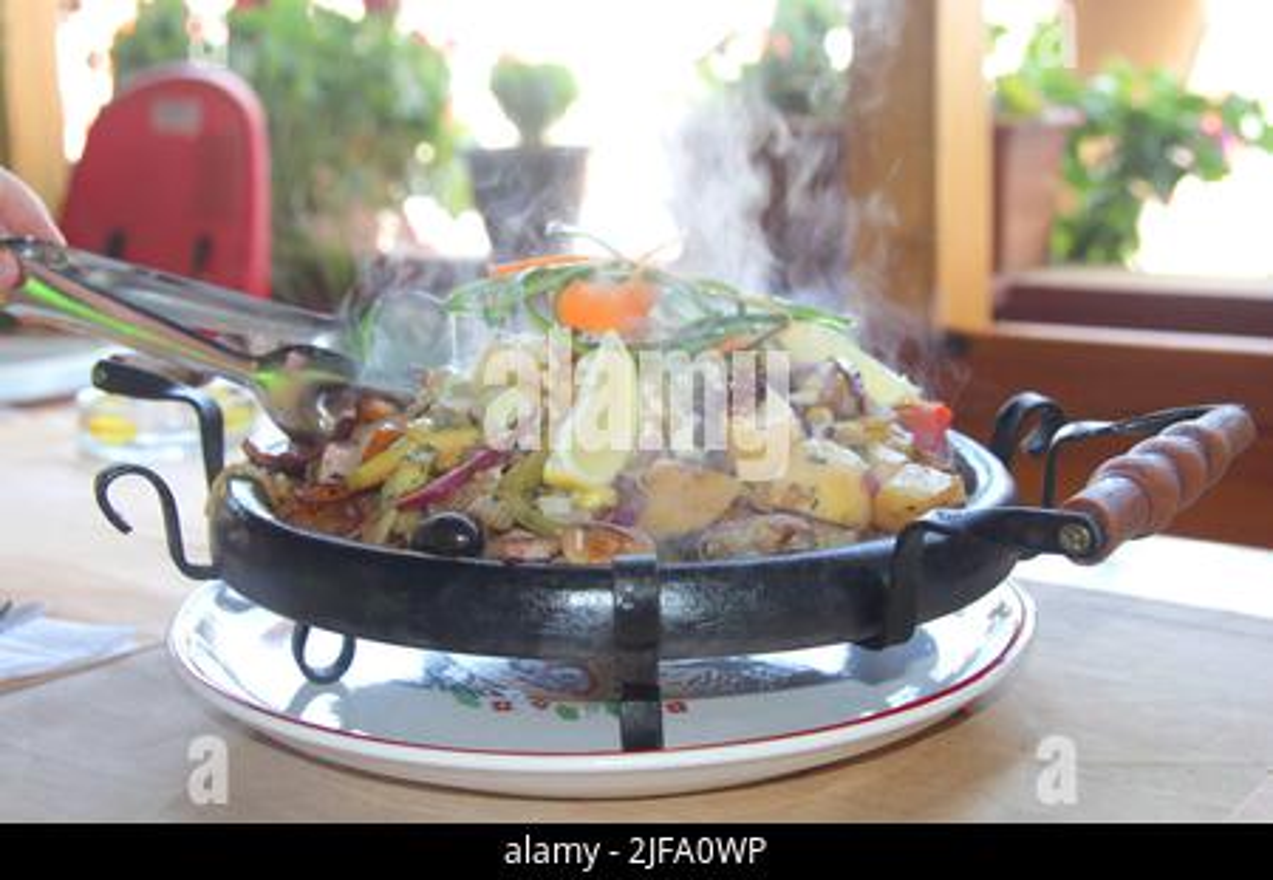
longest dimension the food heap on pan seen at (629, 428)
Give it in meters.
It's 0.253 m long.
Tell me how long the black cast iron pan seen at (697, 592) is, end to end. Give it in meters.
Looks like 0.367 m.
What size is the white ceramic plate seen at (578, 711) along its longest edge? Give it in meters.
Approximately 0.280 m.
